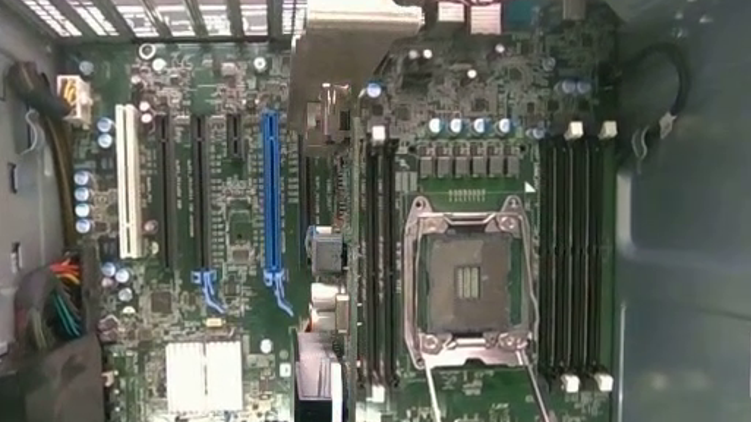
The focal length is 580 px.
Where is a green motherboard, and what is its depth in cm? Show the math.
Position in the image: (210, 378)
Edges: (102, 261), (611, 253)
Size in the image = √((611 - 102)² + (261 - 253)²) = 509 px
Real size ≈ 30.4 cm
Distance from the camera = focal length × real size / size in the image = 580 × 30.4 / 509 = 34.6 cm
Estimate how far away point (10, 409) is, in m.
0.222
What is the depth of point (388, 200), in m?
0.339
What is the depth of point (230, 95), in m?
0.336
